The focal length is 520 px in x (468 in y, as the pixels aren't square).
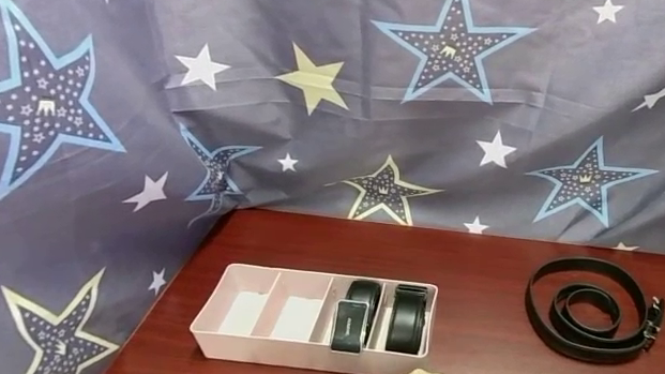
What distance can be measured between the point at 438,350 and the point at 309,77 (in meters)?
0.45

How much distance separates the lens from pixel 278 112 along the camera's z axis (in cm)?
79.7

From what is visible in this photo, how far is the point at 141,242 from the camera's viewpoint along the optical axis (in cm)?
74.0

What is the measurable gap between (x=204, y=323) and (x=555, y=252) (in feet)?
1.77

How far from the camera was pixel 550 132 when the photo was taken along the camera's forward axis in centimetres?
66.2

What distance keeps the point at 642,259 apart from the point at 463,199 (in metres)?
0.32

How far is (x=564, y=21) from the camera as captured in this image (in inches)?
23.54

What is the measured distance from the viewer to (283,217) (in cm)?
93.4

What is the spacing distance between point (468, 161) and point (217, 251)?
0.41 m

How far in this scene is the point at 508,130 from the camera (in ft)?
2.31

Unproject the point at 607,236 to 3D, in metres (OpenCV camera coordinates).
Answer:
(0.442, 0.091, 0.779)

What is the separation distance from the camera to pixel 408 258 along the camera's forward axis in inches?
32.58

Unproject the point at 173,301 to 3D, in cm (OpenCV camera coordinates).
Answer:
(-21.7, 18.0, 81.5)

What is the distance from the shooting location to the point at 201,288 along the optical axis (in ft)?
2.64

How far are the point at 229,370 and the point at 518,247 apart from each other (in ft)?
1.54

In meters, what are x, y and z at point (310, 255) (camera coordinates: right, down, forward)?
(-0.030, 0.118, 0.841)

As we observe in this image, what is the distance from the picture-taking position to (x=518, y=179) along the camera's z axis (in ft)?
2.55
